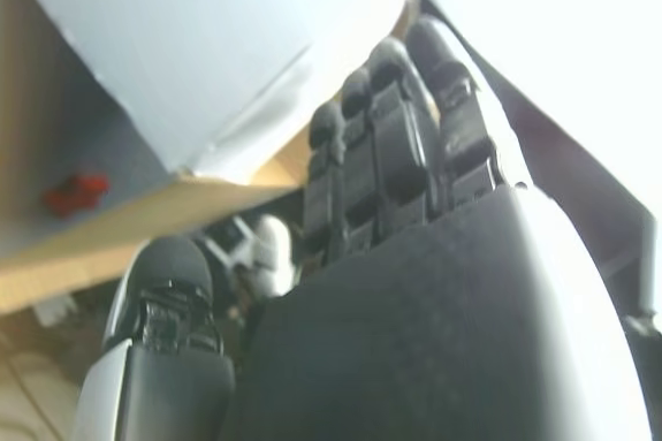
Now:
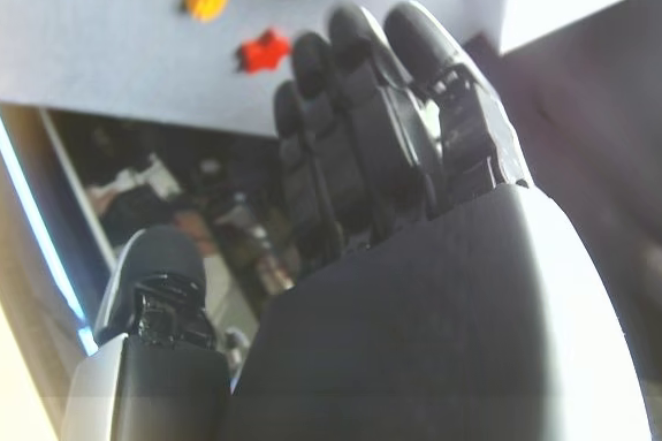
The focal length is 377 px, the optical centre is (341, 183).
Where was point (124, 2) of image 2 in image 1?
out of view
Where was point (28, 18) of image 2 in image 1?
out of view
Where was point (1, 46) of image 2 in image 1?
out of view
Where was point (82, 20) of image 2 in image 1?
out of view
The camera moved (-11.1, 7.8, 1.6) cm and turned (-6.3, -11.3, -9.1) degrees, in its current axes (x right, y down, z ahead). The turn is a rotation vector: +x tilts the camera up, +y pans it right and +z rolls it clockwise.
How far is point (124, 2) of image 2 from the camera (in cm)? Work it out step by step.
In image 1: out of view, so can't triangulate
Depth by eye ~ 29.3 cm
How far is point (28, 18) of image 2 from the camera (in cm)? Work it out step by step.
In image 1: out of view, so can't triangulate
Depth by eye ~ 26.1 cm
